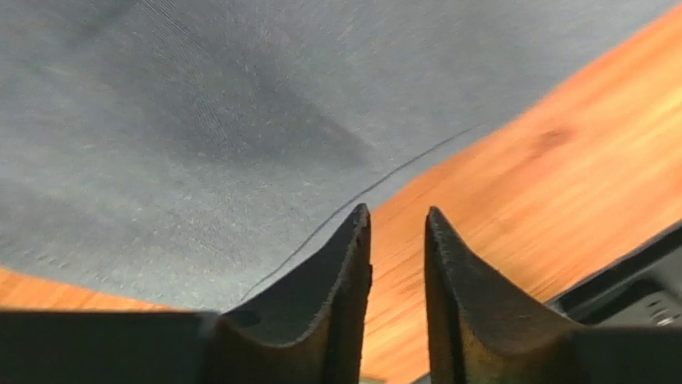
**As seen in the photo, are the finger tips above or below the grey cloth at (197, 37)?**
below

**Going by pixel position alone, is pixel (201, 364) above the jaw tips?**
no

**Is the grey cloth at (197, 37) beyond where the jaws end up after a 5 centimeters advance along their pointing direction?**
no

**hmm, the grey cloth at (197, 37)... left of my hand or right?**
left

